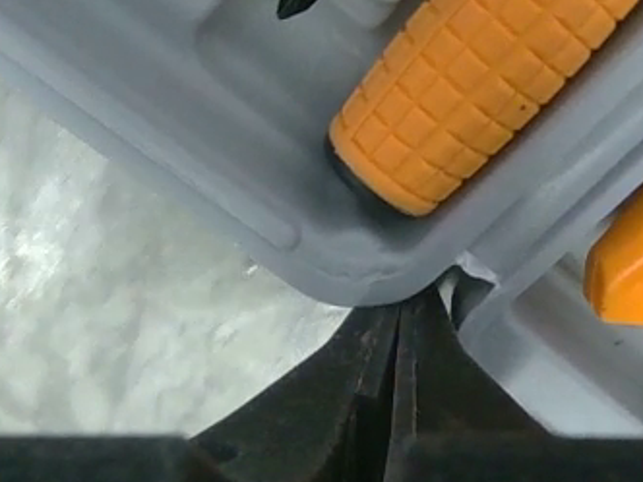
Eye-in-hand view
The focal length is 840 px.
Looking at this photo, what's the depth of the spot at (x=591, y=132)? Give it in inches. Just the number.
4.2
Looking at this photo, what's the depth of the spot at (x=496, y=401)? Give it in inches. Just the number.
3.5
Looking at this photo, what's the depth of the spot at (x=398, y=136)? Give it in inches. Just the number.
4.4
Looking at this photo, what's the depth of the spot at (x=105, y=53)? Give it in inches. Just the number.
4.4
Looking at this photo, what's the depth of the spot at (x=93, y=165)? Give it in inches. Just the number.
5.6
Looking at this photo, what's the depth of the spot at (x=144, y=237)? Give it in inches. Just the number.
5.8
